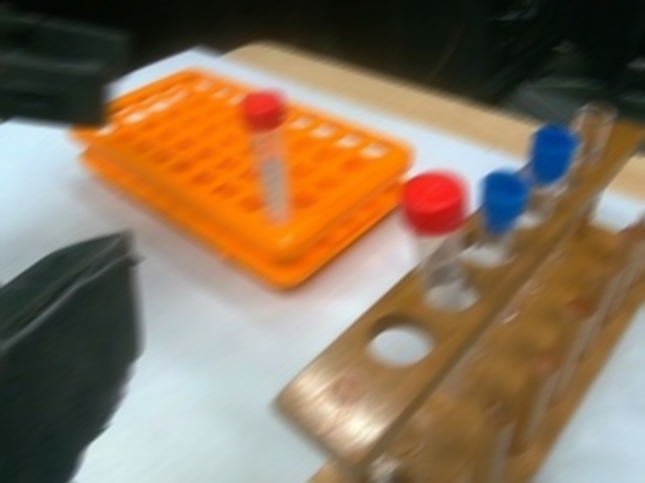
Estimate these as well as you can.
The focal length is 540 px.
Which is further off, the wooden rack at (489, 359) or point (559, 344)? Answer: The wooden rack at (489, 359)
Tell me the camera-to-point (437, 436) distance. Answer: Approximately 23.1 cm
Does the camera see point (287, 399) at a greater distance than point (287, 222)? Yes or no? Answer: No
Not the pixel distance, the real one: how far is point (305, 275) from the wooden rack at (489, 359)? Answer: Approximately 11.0 cm
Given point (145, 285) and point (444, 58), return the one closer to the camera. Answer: Point (145, 285)
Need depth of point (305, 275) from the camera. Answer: Approximately 31.0 cm
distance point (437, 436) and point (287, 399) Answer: Approximately 9.2 cm
